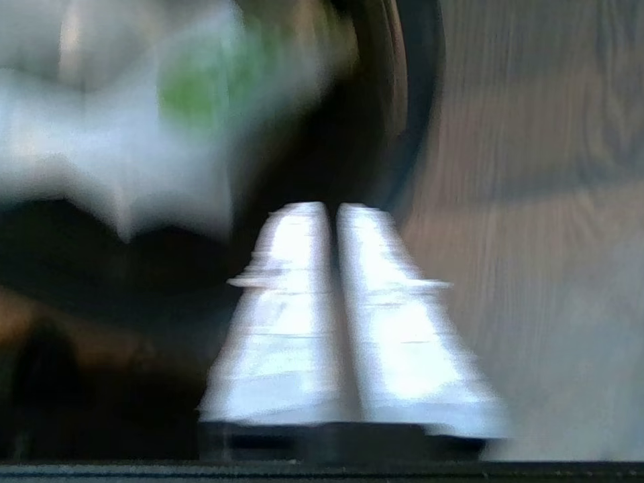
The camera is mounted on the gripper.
Query: Which is closer: the point at 217,153, the point at 454,111?
Result: the point at 217,153
Query: What's the depth to the point at 567,35? Report lengths in mm.
Result: about 502 mm
Query: Along the viewing direction, how far away is the point at 555,193? Report lengths in mm.
Result: about 590 mm
Query: If I drew a straight line from the point at 563,215 to the point at 454,111, how long would it be? Report lengths in mm.
Result: about 228 mm
Query: Find the difference in distance from the camera, the point at 525,270 versus the point at 21,267. Report lengths in mm.
Result: about 490 mm
Query: How far off is the point at 563,215 from whoever took this picture? Report lengths in mm.
Result: about 609 mm
Query: Can you measure the point at 21,267 to the point at 525,270? Report lengths in mm.
Result: about 633 mm
